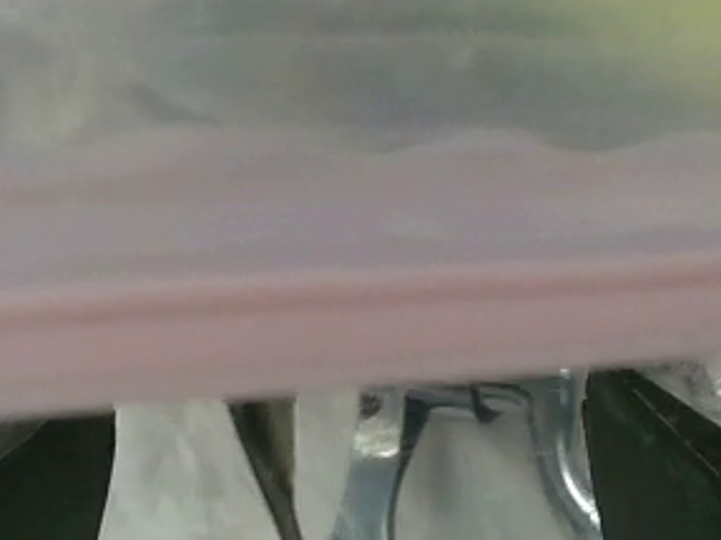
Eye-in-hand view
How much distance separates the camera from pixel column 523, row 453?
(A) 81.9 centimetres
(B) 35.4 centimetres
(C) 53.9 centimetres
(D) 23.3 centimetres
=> (D)
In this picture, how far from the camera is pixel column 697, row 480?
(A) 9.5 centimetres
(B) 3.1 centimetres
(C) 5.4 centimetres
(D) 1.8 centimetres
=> (A)
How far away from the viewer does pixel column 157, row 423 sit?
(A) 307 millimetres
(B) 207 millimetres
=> (A)
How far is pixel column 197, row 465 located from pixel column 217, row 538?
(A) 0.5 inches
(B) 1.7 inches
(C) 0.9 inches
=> (C)
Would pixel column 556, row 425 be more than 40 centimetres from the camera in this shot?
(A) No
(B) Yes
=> (A)
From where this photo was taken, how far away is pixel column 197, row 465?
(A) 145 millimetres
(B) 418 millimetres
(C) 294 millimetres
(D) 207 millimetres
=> (C)
